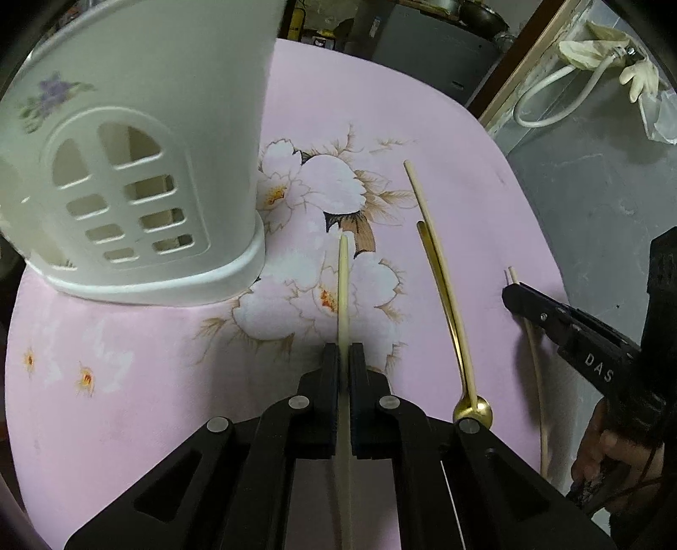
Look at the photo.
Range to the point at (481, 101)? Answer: 606 mm.
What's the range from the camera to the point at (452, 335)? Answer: 149 mm.
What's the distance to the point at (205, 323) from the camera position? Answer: 113 mm.
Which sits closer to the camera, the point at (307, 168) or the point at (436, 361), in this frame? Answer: The point at (436, 361).
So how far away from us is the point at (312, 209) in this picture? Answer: 154 mm.
